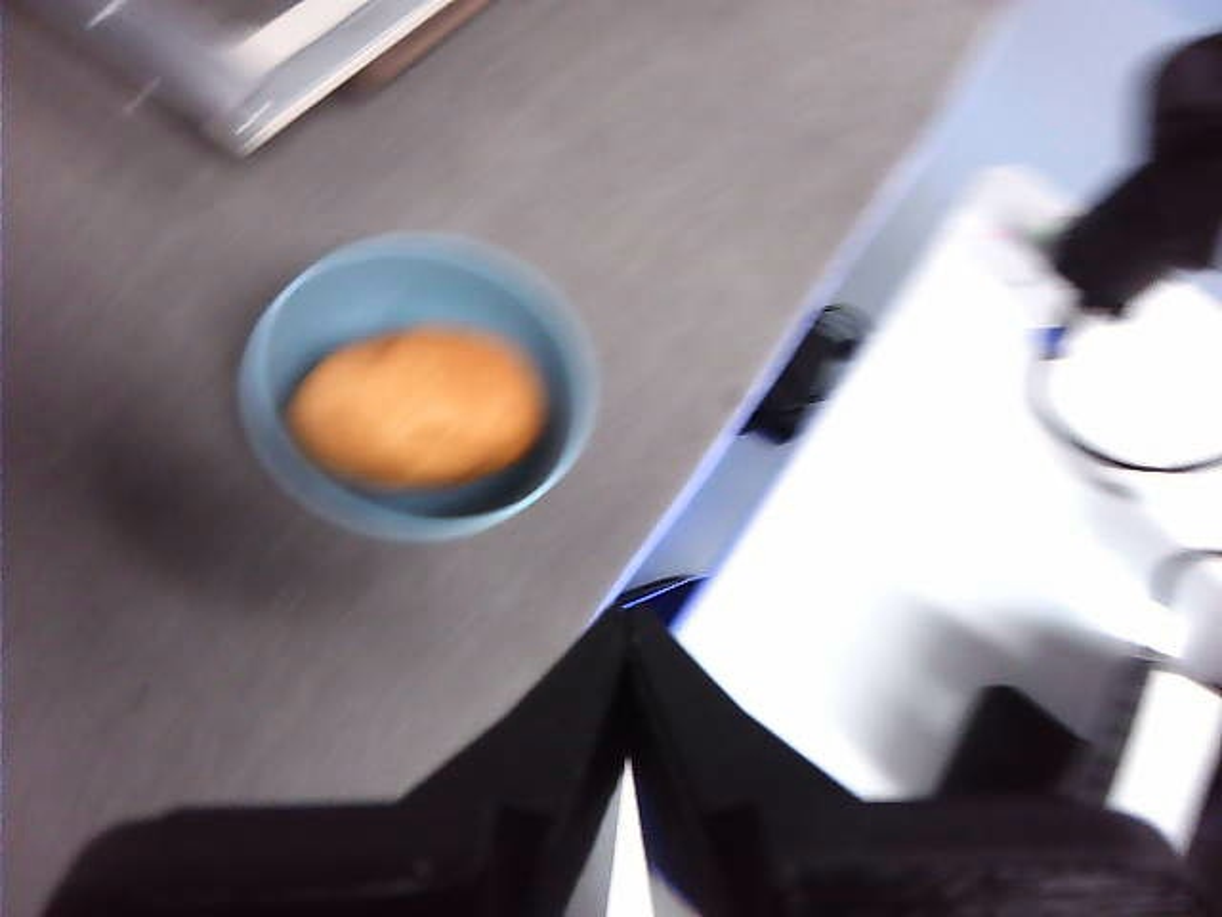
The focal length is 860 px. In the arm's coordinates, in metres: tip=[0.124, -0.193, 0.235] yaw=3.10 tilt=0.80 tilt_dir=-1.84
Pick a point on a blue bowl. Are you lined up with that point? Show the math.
Blue bowl: pixel (379, 285)
Where the gripper would land if it went straight down: (492, 776)
Gap right in the image: about -0.058 m
Gap up in the image: about 0.179 m
Image right, in the arm's axes = (cos(yaw), sin(yaw)) = (cos(3.10), sin(3.10)) = (-0.999, 0.042)
Image up, in the arm's axes = (-sin(yaw), cos(yaw)) = (-0.042, -0.999)
Move = gap right * image right + gap up * image up = -0.058 * (-0.999, 0.042) + 0.179 * (-0.042, -0.999) = (0.050, -0.181) m
Goal = tip + move = (0.124, -0.193) + (0.050, -0.181) = (0.174, -0.374) m
Length of the move = sqrt(0.050^2 + (-0.181)^2) = 0.188 m
Lined up (within 0.02 m)? 0.188 >= 0.02, so no
